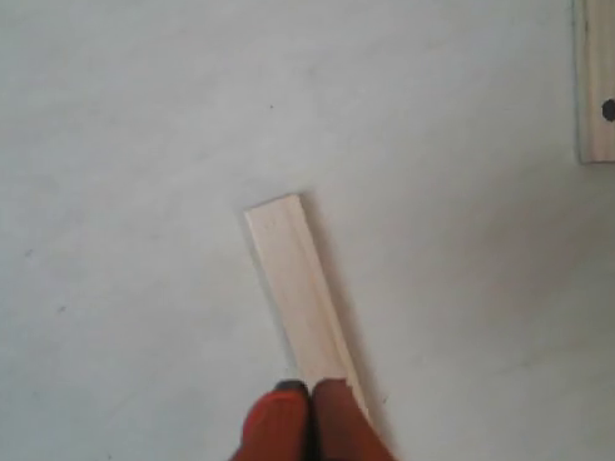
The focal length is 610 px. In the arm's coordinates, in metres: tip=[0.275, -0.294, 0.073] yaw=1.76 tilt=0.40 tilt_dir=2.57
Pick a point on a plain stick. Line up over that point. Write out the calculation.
Plain stick: at (298, 281)
Spot straight below the gripper: (242, 344)
Offset right in the image ~ 0.017 m
Offset up in the image ~ 0.020 m
Image right, in the arm's axes = (cos(yaw), sin(yaw)) = (cos(1.76), sin(1.76)) = (-0.188, 0.982)
Image up, in the arm's axes = (-sin(yaw), cos(yaw)) = (-0.982, -0.188)
Move = offset right * image right + offset up * image up = 0.017 * (-0.188, 0.982) + 0.020 * (-0.982, -0.188) = (-0.023, 0.013) m
Target = tip + move = (0.275, -0.294) + (-0.023, 0.013) = (0.252, -0.281) m
Length of the move = sqrt((-0.023)**2 + 0.013**2) = 0.026 m
Lined up to begin with (within 0.02 m)? 0.026 >= 0.02, so no
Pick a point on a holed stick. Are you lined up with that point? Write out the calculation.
Holed stick: at (604, 63)
Spot straight below the gripper: (242, 344)
Offset right in the image ~ 0.123 m
Offset up in the image ~ 0.093 m
Image right, in the arm's axes = (cos(yaw), sin(yaw)) = (cos(1.76), sin(1.76)) = (-0.188, 0.982)
Image up, in the arm's axes = (-sin(yaw), cos(yaw)) = (-0.982, -0.188)
Move = offset right * image right + offset up * image up = 0.123 * (-0.188, 0.982) + 0.093 * (-0.982, -0.188) = (-0.114, 0.103) m
Target = tip + move = (0.275, -0.294) + (-0.114, 0.103) = (0.161, -0.191) m
Length of the move = sqrt((-0.114)**2 + 0.103**2) = 0.154 m
Lined up (within 0.02 m)? 0.154 >= 0.02, so no
